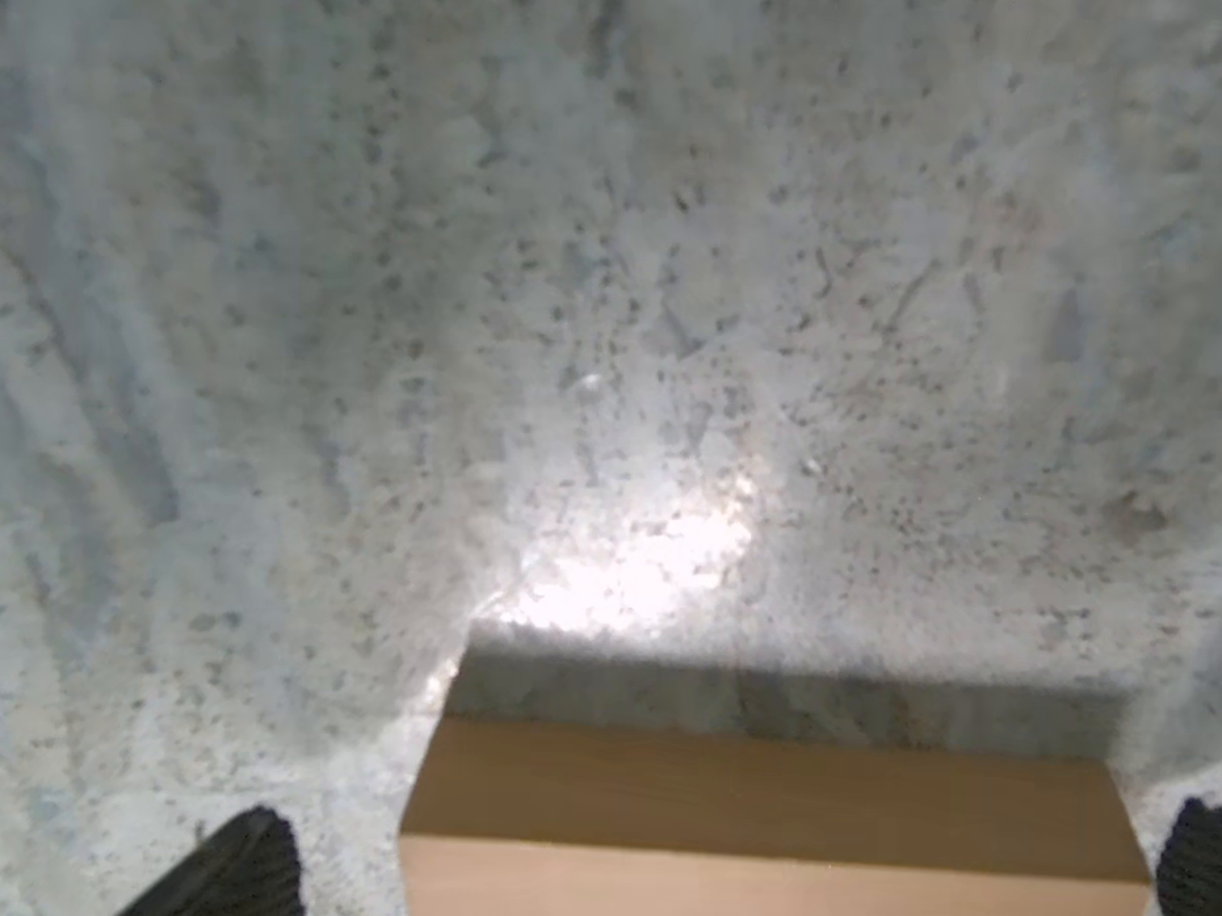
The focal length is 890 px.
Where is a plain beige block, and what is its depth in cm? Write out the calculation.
Pixel: (614, 864)
Opposite edges: (401, 850), (1146, 900)
Span in pixels = sqrt((1146 - 401)^2 + (900 - 850)^2) = 747 px
Real span: about 7.6 cm
Depth = focal length * real span / span in pixels = 890 * 7.6 / 747 = 9.1 cm
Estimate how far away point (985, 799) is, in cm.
9.6
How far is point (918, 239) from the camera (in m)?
0.08
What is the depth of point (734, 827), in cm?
9.2
